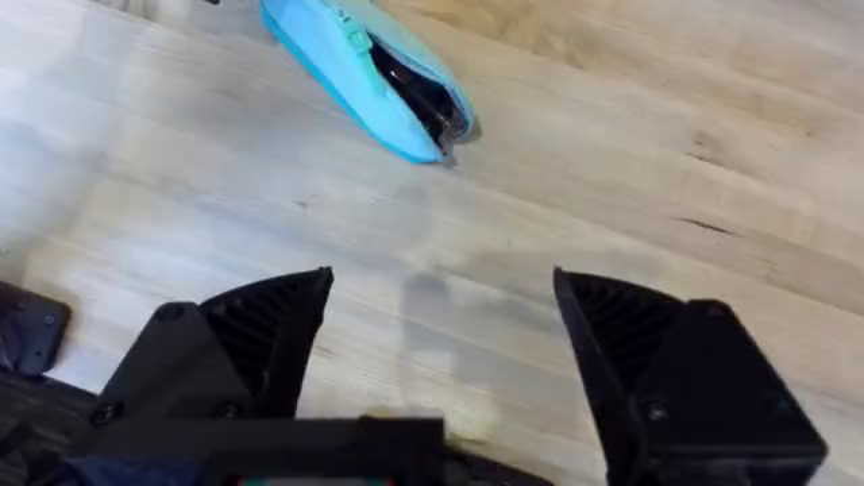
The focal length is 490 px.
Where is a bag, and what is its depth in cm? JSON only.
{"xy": [359, 68], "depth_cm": 38.8}
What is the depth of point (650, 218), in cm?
47.3
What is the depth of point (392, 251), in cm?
47.8
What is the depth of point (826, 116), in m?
0.472
